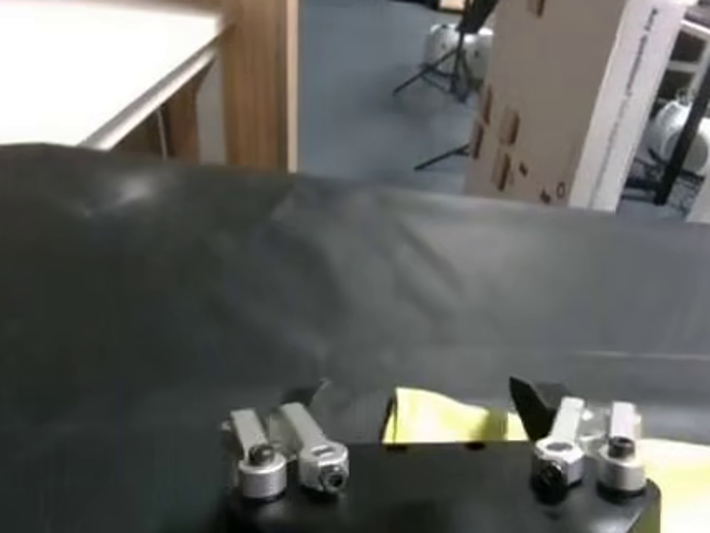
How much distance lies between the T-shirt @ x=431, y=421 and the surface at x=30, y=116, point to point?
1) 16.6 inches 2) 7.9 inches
1
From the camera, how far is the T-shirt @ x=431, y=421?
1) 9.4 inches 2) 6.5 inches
1
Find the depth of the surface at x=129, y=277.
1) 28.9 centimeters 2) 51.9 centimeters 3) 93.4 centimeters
1
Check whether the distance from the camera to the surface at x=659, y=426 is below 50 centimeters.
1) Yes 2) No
1
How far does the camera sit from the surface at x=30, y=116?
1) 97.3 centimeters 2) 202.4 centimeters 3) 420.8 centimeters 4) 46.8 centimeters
4
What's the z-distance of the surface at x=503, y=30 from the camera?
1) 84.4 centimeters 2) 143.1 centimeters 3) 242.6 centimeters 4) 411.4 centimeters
2
